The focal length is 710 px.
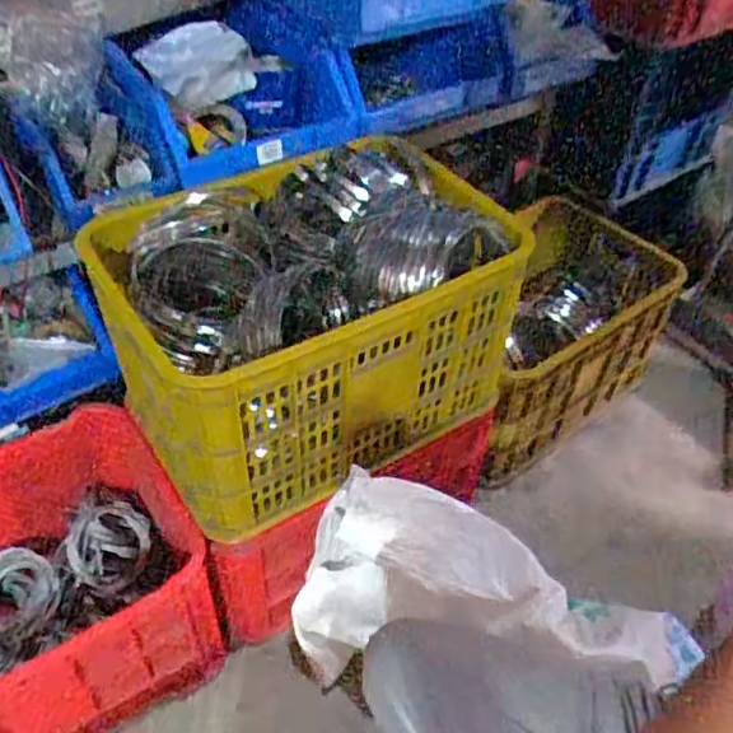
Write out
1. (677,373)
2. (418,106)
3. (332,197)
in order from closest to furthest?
(332,197) < (418,106) < (677,373)

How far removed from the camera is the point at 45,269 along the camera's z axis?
40.73 inches

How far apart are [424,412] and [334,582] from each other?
307 mm

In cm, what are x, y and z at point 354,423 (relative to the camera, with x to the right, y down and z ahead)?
(-1.6, 7.6, 96.3)

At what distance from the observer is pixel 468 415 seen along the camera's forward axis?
113.1 cm

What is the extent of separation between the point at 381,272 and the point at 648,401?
0.948m

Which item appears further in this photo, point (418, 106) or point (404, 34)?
point (418, 106)

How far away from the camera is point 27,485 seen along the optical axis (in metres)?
1.185

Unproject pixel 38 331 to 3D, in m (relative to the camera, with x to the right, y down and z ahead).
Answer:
(-0.517, -0.055, 1.125)

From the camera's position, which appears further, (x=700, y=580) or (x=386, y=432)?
(x=700, y=580)

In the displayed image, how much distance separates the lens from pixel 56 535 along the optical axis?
121.9cm

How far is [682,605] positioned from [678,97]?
961mm

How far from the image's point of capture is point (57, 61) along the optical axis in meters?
1.004

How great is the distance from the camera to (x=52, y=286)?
3.516 ft

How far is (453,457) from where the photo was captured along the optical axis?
1321mm

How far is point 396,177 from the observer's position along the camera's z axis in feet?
3.237

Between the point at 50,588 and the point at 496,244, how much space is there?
909 millimetres

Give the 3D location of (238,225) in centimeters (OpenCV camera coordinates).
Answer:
(-16.7, -18.4, 93.2)

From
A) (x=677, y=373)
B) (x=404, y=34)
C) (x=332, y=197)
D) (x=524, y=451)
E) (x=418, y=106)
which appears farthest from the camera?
(x=677, y=373)

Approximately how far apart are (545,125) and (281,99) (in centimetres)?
55.0

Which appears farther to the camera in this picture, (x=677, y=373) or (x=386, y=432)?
(x=677, y=373)

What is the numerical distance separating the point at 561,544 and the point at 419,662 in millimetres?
883

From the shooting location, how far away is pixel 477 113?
1.244 m
